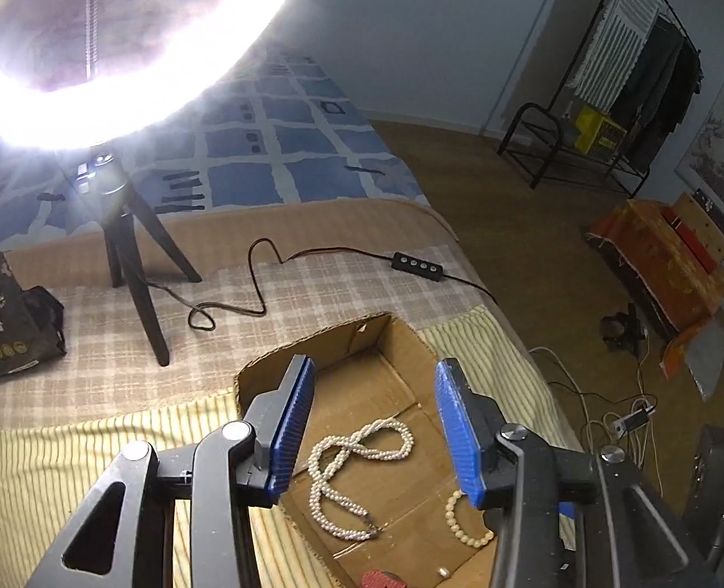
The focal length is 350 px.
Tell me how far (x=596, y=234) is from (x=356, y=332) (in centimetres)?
154.1

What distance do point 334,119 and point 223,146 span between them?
30.9 centimetres

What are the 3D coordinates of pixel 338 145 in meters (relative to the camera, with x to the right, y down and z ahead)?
(-0.051, -0.312, 0.683)

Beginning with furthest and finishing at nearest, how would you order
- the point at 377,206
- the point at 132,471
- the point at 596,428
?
1. the point at 596,428
2. the point at 377,206
3. the point at 132,471

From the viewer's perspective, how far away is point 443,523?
0.850ft

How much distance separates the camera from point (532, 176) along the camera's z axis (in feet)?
5.489

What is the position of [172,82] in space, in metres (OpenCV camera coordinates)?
(-0.119, -0.129, 0.160)

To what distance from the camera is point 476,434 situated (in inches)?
3.02

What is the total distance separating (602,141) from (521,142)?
0.590 metres

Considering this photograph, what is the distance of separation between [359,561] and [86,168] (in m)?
0.382

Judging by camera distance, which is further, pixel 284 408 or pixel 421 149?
pixel 421 149

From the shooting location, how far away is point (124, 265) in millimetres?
246

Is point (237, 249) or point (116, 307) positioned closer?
point (116, 307)

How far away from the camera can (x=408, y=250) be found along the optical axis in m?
0.491

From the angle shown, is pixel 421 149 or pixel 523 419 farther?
pixel 421 149

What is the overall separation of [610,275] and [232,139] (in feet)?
5.120

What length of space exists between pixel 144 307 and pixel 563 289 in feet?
4.103

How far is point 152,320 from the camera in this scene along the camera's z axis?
284 millimetres

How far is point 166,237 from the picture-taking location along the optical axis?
0.299 m

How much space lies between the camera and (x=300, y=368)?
0.363 ft

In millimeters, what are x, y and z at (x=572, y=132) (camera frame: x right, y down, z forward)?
(1165, -885, 1499)

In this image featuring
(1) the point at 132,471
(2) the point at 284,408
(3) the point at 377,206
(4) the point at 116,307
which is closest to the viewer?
(1) the point at 132,471

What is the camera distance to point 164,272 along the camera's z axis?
36.7 cm
